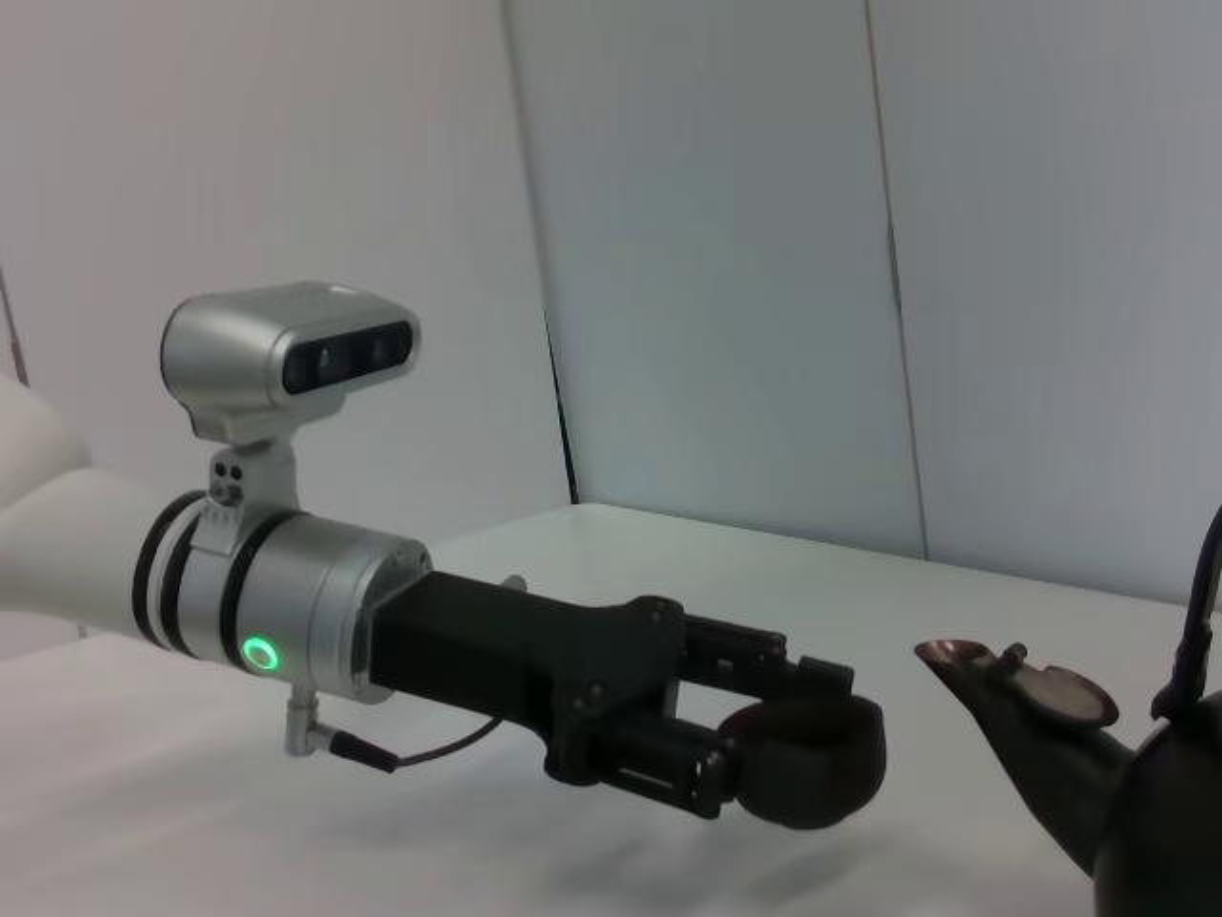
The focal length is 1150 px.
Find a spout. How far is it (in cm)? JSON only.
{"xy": [1041, 717], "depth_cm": 30.1}
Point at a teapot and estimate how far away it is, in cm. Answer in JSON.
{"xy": [1135, 816], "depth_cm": 25.8}
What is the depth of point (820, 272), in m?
0.727
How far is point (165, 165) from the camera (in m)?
0.779
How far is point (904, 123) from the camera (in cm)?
64.7
